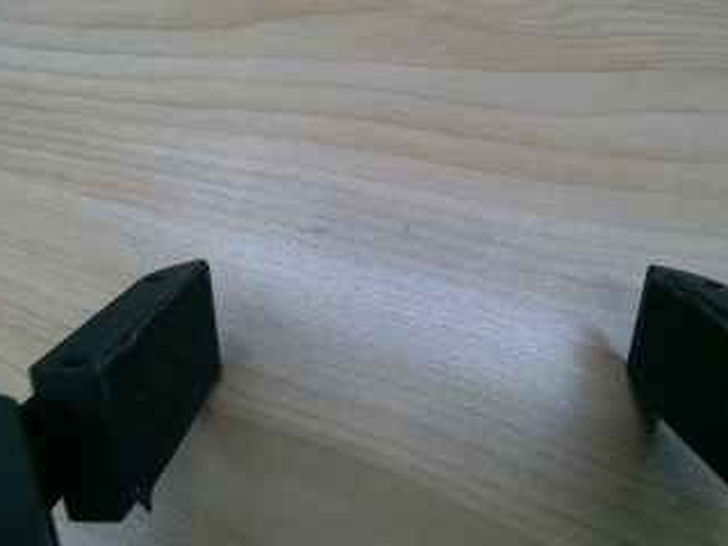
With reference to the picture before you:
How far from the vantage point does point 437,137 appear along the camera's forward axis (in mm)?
126

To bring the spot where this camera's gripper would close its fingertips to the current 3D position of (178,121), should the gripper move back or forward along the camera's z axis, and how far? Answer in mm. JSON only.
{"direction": "forward", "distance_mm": 19}

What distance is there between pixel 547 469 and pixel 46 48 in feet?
0.559

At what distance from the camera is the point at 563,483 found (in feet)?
0.293

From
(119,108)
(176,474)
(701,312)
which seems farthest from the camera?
(119,108)

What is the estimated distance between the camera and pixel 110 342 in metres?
0.063

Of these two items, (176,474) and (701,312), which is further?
(176,474)

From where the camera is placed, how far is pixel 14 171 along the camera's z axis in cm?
12.5

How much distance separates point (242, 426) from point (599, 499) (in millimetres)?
68

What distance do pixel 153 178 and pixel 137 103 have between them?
0.027 meters

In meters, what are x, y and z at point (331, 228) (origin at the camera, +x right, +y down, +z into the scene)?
(-0.007, -0.010, 0.115)

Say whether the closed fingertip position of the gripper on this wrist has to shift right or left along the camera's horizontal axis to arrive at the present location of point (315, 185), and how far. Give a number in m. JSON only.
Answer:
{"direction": "left", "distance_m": 0.025}

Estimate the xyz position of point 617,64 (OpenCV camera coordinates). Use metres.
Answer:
(0.072, -0.059, 0.137)

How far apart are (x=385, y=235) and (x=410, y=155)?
0.024 m

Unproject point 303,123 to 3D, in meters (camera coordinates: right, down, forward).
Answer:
(-0.016, -0.039, 0.130)

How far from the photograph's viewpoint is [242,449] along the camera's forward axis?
0.094m

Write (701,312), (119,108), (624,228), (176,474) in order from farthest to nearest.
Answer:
(119,108)
(624,228)
(176,474)
(701,312)

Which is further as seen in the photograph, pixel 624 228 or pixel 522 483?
pixel 624 228

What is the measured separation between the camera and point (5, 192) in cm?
12.2

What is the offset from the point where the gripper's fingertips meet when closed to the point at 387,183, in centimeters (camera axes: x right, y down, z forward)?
(-0.7, -2.8, 0.8)

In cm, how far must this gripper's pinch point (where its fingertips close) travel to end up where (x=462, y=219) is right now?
2.2

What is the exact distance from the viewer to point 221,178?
0.122 metres

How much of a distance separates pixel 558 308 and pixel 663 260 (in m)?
0.028

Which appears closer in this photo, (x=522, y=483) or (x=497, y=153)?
(x=522, y=483)

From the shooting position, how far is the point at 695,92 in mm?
132

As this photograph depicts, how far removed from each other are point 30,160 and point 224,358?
76mm

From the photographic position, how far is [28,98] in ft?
0.447
